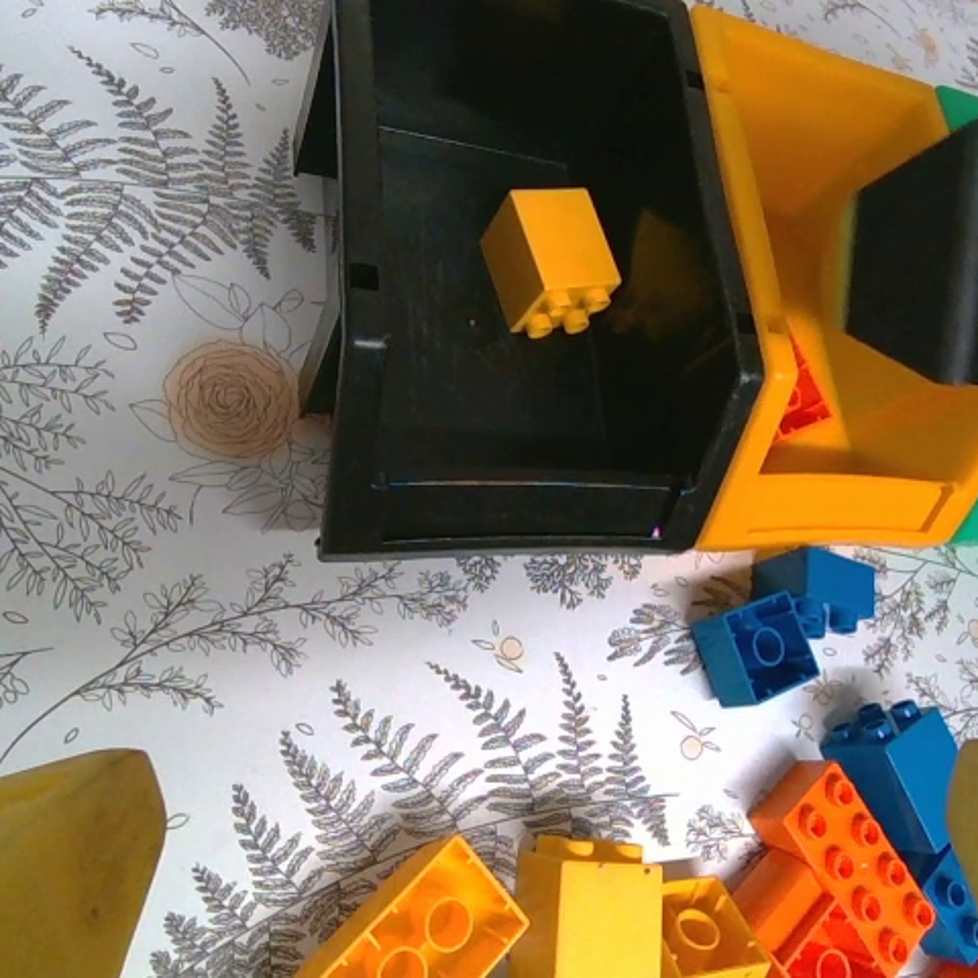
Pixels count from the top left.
To avoid the blue brick at column 895, row 754, the gripper should sidestep left.
Vertical direction of the orange-yellow plastic bin at column 813, row 123 from the black rectangular plastic bin at column 483, row 437 in the frame: up
Compared with the jaws, the orange-yellow plastic bin at column 813, row 123 is further to the right in the image.
As seen in the photo, from the gripper the black rectangular plastic bin at column 483, row 437 is off to the left.
